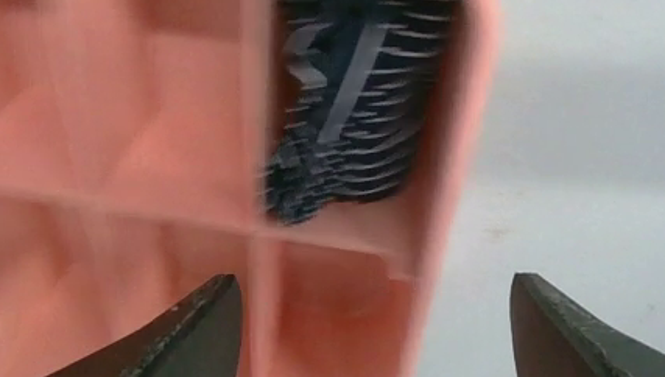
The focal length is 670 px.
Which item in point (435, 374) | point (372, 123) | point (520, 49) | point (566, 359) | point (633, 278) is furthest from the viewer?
point (435, 374)

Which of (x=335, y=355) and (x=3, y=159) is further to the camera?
(x=335, y=355)

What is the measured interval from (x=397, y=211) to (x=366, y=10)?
0.082m

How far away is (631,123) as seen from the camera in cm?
26.5

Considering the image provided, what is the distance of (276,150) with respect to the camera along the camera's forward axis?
0.755ft

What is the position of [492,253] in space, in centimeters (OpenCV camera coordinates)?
(7.8, 3.1, 31.9)

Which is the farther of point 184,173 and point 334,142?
point 184,173

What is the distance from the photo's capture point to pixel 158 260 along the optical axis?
0.341 m

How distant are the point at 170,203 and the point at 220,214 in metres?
0.020

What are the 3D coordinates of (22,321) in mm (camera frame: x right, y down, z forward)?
(-148, 64, 331)

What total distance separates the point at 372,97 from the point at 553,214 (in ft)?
0.439

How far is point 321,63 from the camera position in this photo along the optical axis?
200 millimetres

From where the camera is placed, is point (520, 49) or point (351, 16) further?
point (520, 49)

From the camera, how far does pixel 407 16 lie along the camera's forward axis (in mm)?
189

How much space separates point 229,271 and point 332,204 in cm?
10.9

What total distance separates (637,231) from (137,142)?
0.222 m

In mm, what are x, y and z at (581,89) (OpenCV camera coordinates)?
(99, -39, 260)

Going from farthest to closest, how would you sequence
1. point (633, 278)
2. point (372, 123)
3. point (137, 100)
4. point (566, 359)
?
point (633, 278), point (137, 100), point (372, 123), point (566, 359)

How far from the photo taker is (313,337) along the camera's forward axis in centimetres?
32.6

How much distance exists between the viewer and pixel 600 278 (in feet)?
1.044

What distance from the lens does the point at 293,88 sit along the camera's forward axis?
21.6 cm

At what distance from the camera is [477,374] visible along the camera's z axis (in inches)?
14.86

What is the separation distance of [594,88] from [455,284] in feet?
0.408
